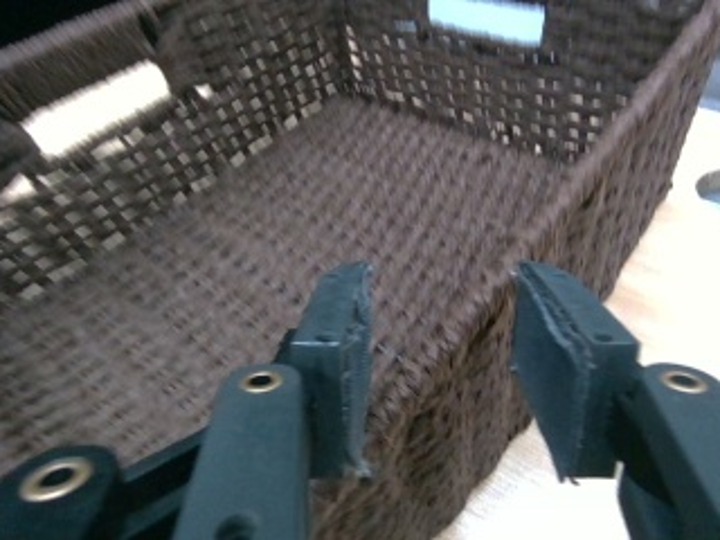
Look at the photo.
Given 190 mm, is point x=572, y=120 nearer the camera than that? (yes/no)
no
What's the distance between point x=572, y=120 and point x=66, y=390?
Point x=572, y=120 and point x=66, y=390 are 319 mm apart.
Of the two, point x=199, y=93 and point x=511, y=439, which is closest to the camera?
In the comparison between point x=199, y=93 and point x=511, y=439, the closer to the camera is point x=511, y=439.
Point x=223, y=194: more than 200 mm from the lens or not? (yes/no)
yes
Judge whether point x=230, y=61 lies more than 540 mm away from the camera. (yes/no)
no
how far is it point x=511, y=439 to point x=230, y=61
The actual distance between point x=511, y=439 and point x=230, y=61 is close to 288 mm.
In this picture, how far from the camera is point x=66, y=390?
The z-distance from the camera to point x=66, y=390 is 257 mm.
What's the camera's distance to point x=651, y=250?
From the viewpoint of this photo, point x=651, y=250 is 265 mm away.
